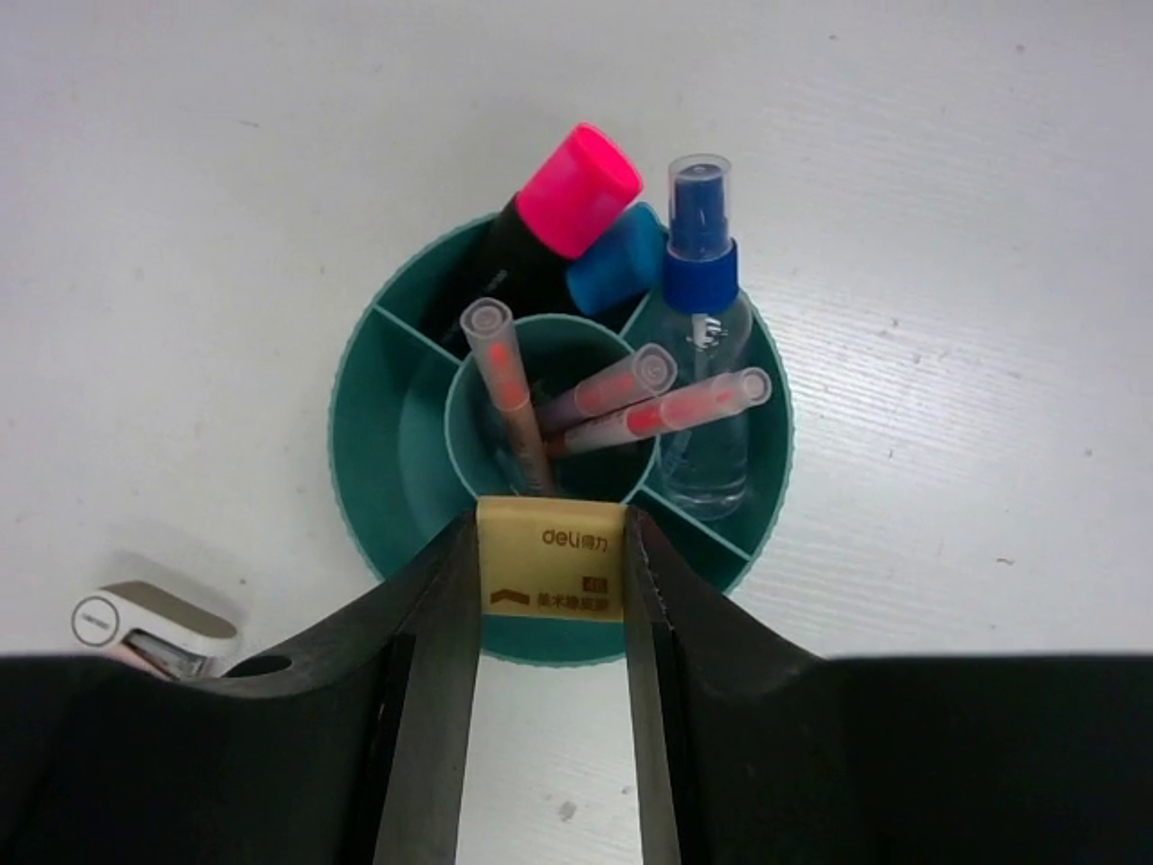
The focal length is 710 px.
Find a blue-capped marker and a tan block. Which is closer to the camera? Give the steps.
Blue-capped marker: at (617, 264), depth ≈ 22.2 cm
Tan block: at (550, 570), depth ≈ 14.7 cm
Comparison: 14.7 < 22.2
Answer: tan block
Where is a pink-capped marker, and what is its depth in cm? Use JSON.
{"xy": [573, 195], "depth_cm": 20.8}
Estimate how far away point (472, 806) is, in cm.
30.8
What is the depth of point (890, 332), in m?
0.316
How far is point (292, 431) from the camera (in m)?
0.323
